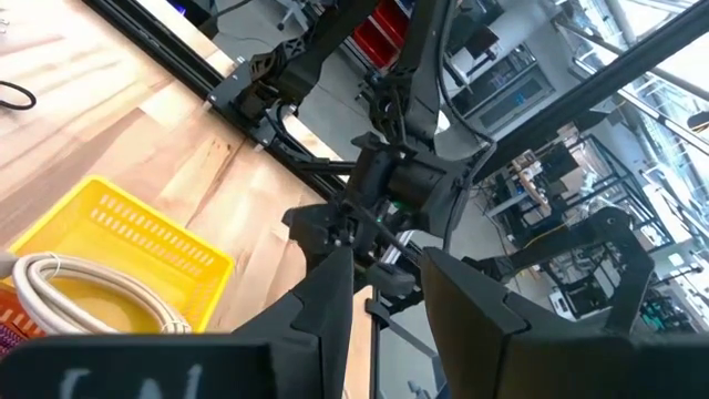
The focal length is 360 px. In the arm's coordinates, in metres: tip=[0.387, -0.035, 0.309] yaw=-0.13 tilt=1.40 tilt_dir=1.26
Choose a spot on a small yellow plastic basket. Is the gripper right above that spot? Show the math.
Small yellow plastic basket: pixel (102, 227)
Going straight down, the gripper lands: below the picture
Offset right in the picture ≈ -0.083 m
Offset up in the picture ≈ 0.195 m
Picture right, in the arm's axes = (cos(yaw), sin(yaw)) = (cos(-0.13), sin(-0.13)) = (0.992, -0.130)
Picture up, in the arm's axes = (-sin(yaw), cos(yaw)) = (0.130, 0.992)
Move = offset right × picture right + offset up × picture up = -0.083 × (0.992, -0.130) + 0.195 × (0.130, 0.992) = (-0.057, 0.204) m
Target = tip + move = (0.387, -0.035) + (-0.057, 0.204) = (0.330, 0.169) m
Distance to move = √((-0.057)² + 0.204²) = 0.212 m
Lined up (within 0.02 m)? 0.212 ≥ 0.02, so no
